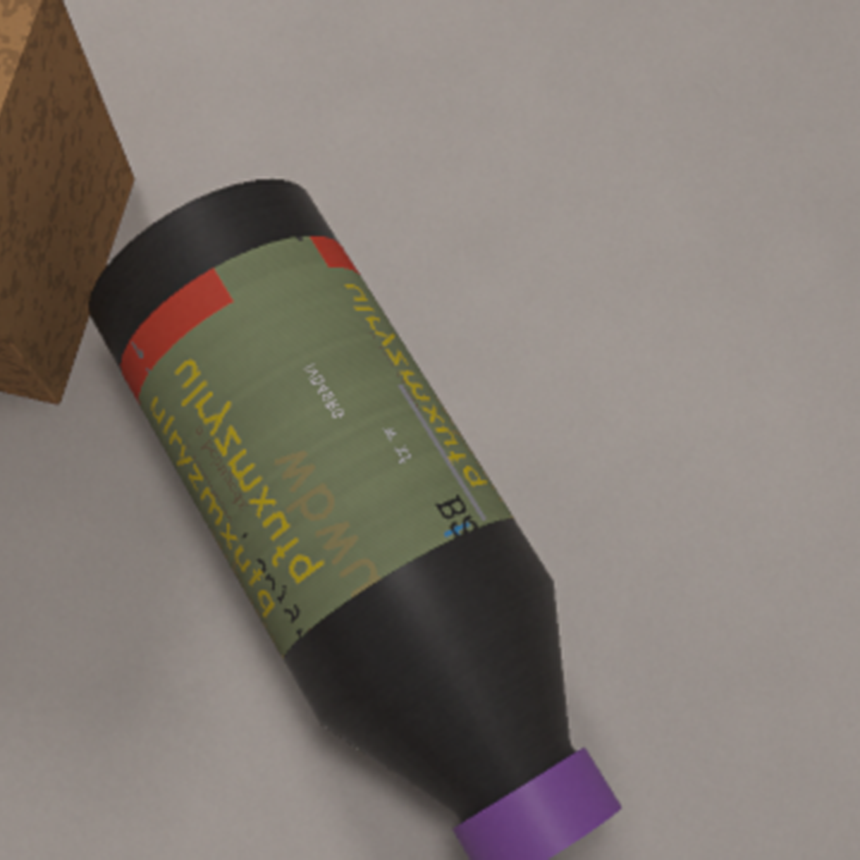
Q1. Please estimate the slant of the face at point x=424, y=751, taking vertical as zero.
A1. 41 deg

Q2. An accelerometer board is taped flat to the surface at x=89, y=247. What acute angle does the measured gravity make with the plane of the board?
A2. 0 deg

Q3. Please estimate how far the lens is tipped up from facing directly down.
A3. 17 deg

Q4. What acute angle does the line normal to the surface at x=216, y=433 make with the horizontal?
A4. 51 deg

